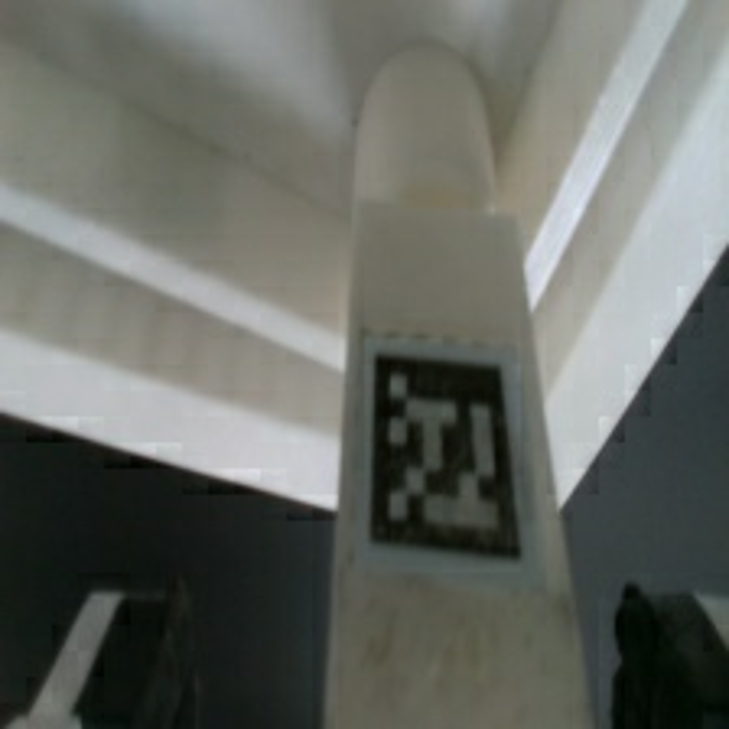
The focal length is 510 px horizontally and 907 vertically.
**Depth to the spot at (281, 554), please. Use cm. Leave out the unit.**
22

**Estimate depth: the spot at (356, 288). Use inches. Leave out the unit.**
4

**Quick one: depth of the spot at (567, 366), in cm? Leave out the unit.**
13

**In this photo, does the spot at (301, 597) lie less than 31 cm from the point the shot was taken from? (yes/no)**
yes

